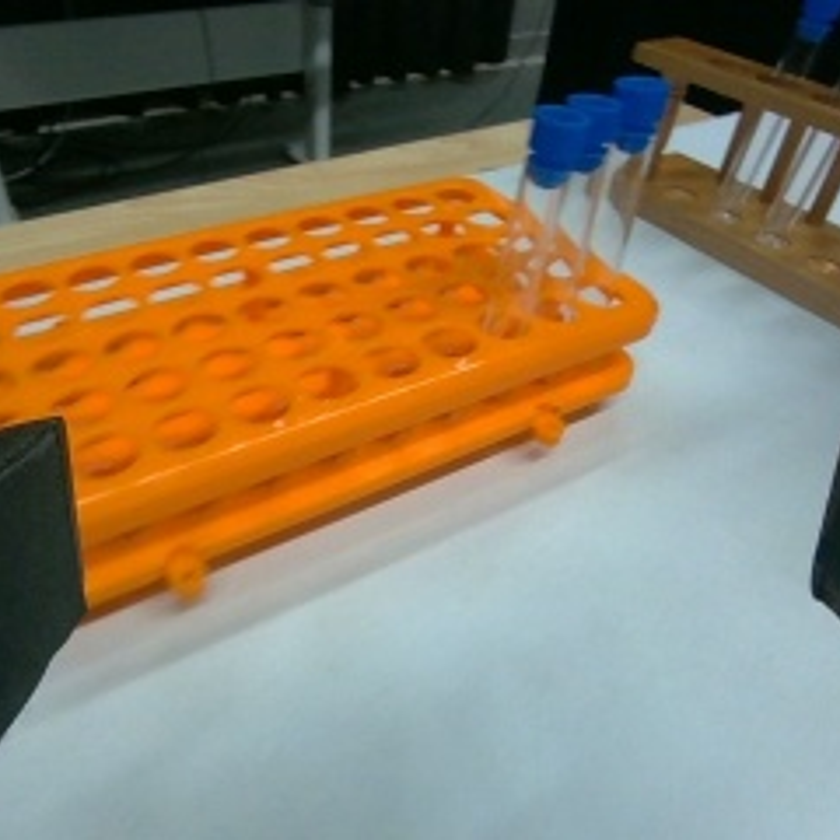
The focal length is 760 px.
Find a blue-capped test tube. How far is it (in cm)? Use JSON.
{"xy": [558, 131], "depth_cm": 20.9}
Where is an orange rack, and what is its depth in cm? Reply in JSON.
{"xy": [264, 362], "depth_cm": 23.5}
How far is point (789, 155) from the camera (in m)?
0.41
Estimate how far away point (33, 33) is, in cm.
146.2
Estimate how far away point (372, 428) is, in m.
0.23
